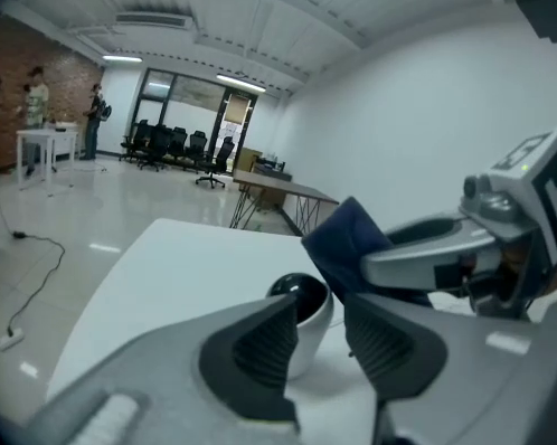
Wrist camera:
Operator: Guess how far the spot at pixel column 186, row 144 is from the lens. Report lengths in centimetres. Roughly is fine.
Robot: 412 cm.
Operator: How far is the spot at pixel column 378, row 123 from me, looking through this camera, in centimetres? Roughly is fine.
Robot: 116 cm.
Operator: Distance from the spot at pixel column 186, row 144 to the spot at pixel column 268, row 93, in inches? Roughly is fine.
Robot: 99 in.
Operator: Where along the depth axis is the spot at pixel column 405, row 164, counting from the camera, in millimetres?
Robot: 913 mm.
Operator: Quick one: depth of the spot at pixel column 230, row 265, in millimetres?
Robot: 322 mm.
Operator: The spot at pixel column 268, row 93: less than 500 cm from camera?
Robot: Yep.
